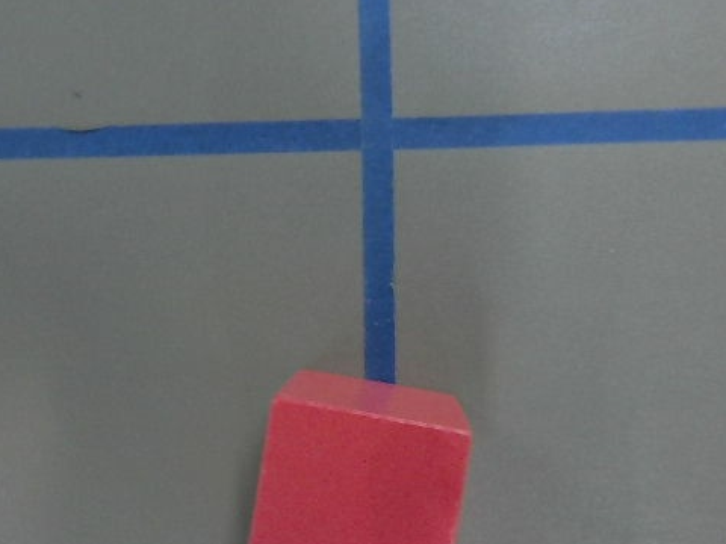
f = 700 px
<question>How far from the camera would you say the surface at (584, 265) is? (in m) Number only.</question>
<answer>0.220</answer>
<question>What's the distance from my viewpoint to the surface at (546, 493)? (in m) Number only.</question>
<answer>0.221</answer>
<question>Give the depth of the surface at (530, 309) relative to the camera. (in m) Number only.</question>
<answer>0.221</answer>
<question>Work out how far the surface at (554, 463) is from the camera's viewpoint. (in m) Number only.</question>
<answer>0.221</answer>
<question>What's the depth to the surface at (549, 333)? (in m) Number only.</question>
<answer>0.221</answer>
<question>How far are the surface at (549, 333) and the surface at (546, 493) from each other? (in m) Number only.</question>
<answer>0.051</answer>
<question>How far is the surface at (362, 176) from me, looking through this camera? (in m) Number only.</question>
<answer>0.222</answer>
